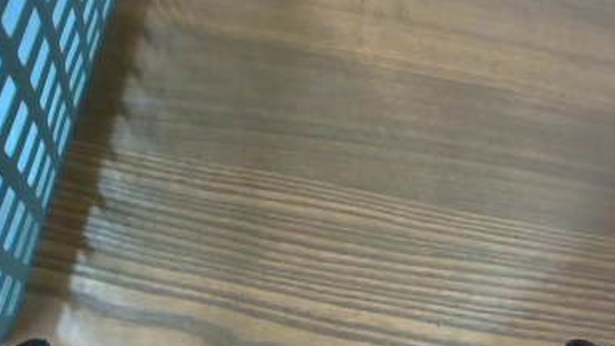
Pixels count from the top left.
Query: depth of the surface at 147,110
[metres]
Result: 0.408
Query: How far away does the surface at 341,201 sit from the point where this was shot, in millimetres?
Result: 406
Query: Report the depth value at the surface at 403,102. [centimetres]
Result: 45.0
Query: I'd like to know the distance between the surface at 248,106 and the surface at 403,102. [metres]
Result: 0.134
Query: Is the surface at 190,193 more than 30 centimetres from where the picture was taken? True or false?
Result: true
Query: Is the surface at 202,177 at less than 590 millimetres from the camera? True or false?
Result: true
